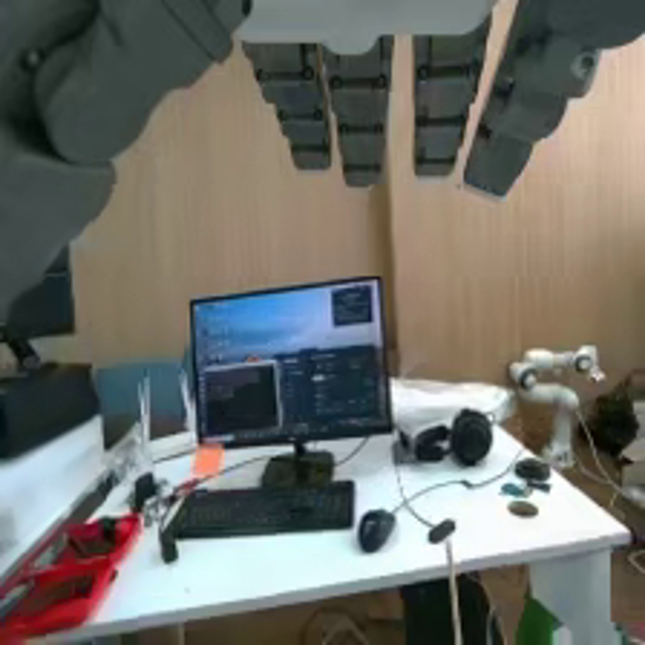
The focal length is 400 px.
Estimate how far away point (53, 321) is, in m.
1.10
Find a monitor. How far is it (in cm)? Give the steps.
Location: (292, 361)
Opposite edges: (194, 369), (384, 355)
Apparent size = √((384 − 194)² + (369 − 355)²) = 191 px
Real size ≈ 53.1 cm
Distance from the camera = focal length × real size ÷ apparent size = 400 × 53.1 ÷ 191 = 111.2 cm
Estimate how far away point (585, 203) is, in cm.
268.3
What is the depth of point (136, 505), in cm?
102.7
